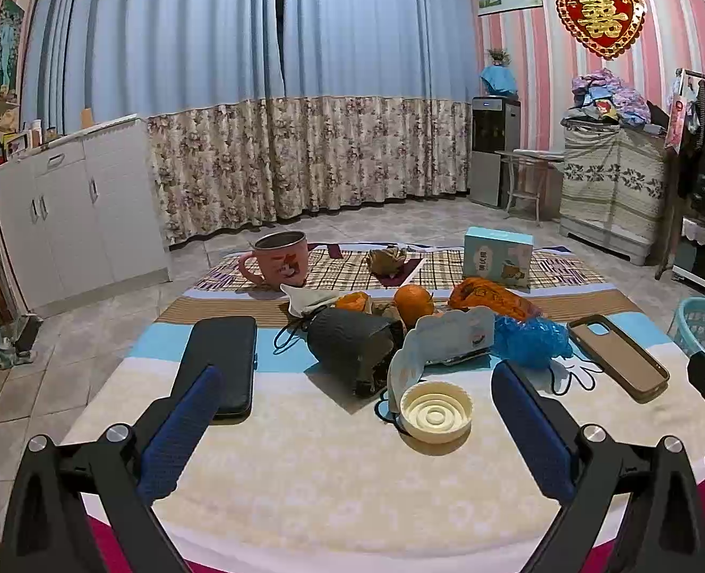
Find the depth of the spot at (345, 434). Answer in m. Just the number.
0.25
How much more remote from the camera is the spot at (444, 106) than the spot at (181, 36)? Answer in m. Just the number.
1.10
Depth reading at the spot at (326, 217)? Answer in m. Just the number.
2.60
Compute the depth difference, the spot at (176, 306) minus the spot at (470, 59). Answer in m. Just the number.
-2.12
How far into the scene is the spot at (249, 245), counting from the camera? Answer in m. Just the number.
2.09
